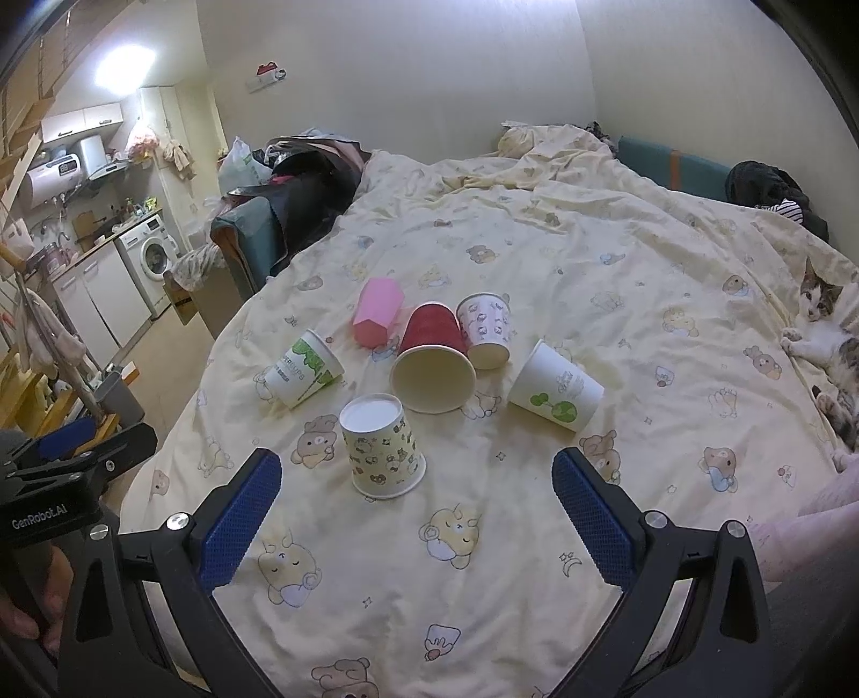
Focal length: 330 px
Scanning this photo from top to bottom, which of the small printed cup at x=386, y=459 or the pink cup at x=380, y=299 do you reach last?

the small printed cup

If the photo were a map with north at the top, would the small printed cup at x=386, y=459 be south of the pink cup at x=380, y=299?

yes

